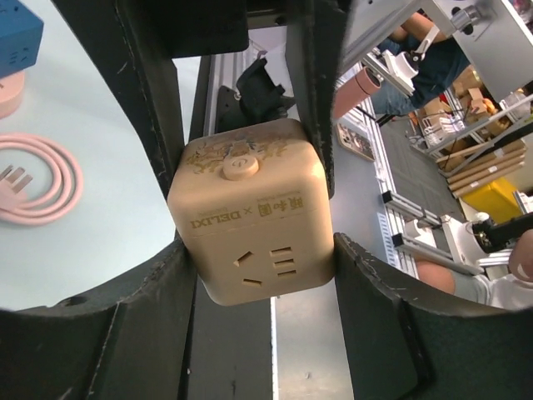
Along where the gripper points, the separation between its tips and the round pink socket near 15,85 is 0.24 meters.
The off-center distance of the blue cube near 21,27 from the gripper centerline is 0.24 meters left.
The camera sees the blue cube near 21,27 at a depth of 0.32 meters.
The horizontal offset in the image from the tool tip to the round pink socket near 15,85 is 0.27 meters left.
